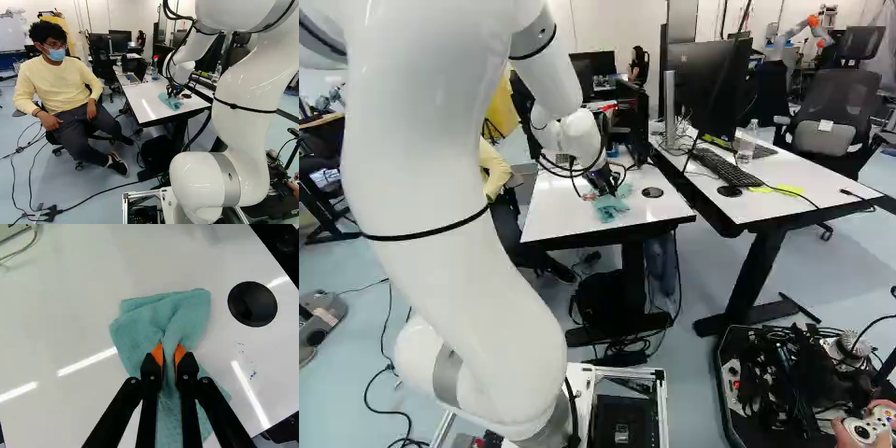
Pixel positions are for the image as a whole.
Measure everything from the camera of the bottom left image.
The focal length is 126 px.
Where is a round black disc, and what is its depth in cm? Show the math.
Location: (253, 303)
Edge pixels: (234, 286), (270, 321)
Span in the image = sqrt((270 - 234)**2 + (321 - 286)**2) = 50 px
Physical span ~ 8.9 cm
Distance from the camera = focal length * physical span / span in the image = 126 * 8.9 / 50 = 22.4 cm
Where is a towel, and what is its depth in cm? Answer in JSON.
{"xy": [189, 315], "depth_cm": 19.6}
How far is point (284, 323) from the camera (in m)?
0.218
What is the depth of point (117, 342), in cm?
20.2
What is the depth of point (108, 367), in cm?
20.9
